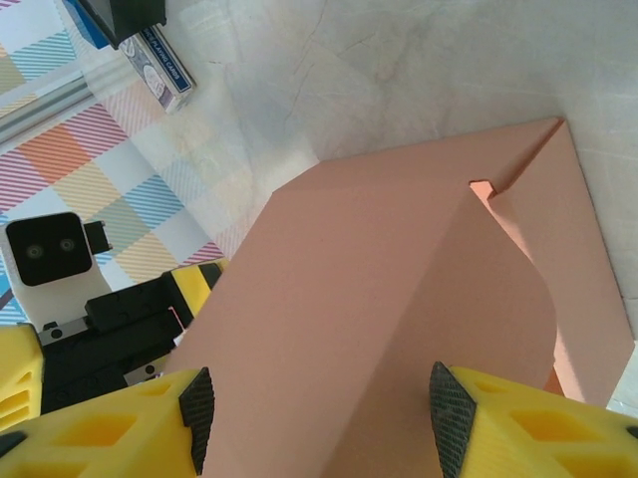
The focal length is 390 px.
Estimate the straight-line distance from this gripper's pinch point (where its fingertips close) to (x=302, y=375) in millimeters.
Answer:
23

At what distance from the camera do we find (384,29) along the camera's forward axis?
5.78 inches

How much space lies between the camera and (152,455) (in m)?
0.062

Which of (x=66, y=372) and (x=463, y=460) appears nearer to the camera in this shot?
(x=463, y=460)

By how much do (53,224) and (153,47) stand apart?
6.14 inches

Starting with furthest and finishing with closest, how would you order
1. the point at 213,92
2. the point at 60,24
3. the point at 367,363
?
1. the point at 60,24
2. the point at 213,92
3. the point at 367,363

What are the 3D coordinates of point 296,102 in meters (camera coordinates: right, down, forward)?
(-0.010, -0.079, 0.224)

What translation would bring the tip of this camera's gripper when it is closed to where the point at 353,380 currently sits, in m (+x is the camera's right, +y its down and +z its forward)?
(0.008, 0.001, 0.007)

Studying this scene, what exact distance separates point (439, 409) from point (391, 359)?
1.6 cm

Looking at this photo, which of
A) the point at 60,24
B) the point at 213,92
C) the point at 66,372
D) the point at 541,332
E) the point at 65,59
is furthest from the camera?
the point at 65,59

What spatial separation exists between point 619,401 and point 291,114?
225 millimetres

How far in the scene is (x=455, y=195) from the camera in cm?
11.2

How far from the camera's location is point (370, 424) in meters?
0.094

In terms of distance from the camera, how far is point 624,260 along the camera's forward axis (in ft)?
0.440

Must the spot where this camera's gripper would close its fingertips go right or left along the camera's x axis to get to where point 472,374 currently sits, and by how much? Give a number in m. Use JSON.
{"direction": "right", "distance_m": 0.032}

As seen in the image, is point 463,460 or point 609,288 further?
point 609,288

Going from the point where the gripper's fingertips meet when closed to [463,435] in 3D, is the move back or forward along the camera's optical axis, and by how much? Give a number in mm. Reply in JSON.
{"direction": "back", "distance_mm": 20}

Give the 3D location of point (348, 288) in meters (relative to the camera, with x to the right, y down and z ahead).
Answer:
(0.011, 0.015, 0.123)

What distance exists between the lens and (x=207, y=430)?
0.091 metres

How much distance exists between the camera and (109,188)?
0.756 meters

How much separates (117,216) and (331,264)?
73.2 centimetres

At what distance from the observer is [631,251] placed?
130 millimetres

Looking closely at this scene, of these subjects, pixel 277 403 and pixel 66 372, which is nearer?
pixel 277 403

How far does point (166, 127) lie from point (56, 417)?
1.514 feet

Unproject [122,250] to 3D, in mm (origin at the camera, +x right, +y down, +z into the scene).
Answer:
(-372, 19, 755)

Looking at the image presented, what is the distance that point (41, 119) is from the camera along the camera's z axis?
708 mm

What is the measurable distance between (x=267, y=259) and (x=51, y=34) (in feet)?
2.052
